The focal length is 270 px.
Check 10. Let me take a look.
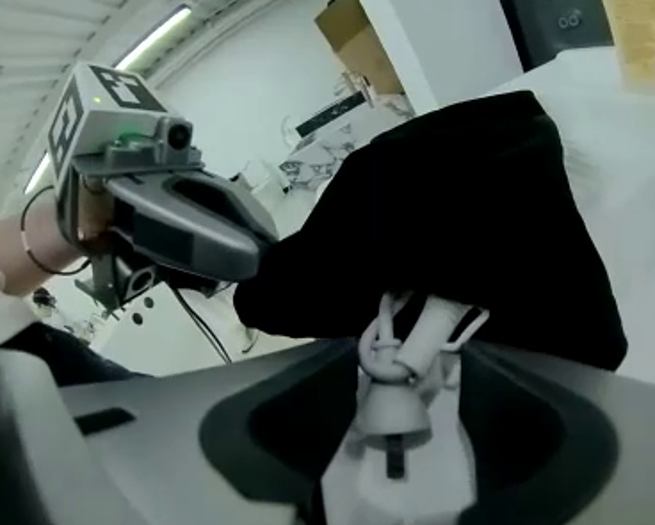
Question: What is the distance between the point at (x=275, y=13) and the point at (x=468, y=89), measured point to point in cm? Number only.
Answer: 400

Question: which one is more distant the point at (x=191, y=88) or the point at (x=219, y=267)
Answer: point at (x=191, y=88)

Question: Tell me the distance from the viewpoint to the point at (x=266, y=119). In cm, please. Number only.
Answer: 367

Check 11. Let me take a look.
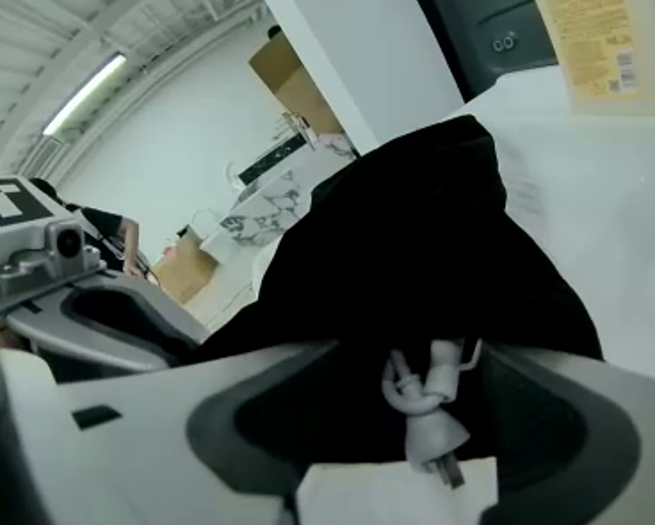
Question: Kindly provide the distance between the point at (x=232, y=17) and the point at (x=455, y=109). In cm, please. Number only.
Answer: 404

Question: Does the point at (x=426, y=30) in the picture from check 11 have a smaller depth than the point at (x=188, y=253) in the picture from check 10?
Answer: No.

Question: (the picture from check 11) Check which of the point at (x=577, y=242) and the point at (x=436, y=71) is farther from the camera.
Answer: point at (x=436, y=71)

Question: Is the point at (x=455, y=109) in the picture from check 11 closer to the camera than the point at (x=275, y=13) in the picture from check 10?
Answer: Yes.

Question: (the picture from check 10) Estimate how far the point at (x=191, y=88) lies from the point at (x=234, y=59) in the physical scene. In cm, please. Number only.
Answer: 79

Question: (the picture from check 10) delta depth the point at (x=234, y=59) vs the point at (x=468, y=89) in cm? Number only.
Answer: 281

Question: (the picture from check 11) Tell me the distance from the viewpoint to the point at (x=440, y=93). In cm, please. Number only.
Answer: 48

